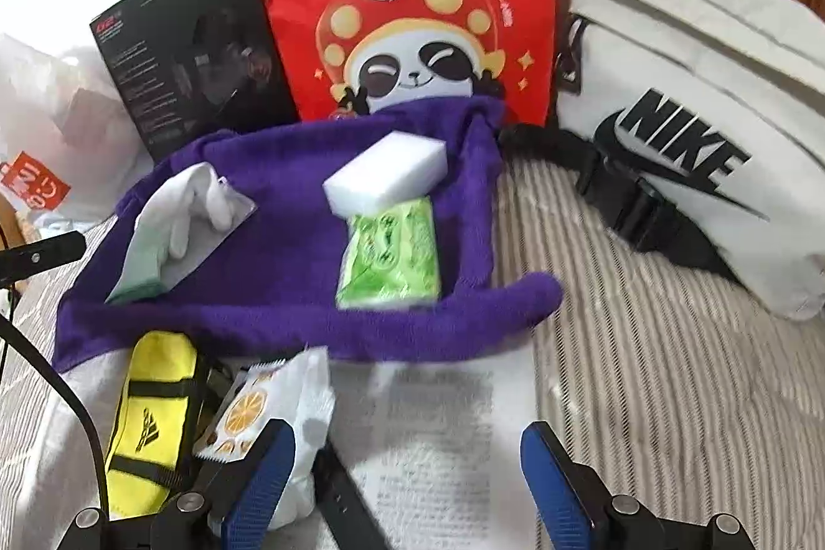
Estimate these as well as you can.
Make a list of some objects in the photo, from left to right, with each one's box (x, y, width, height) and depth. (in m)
1. purple towel: [53, 98, 509, 273]; 0.240 m
2. white glove: [107, 163, 149, 140]; 0.262 m
3. white sponge: [323, 131, 125, 88]; 0.243 m
4. green tissue packet: [336, 197, 105, 113]; 0.192 m

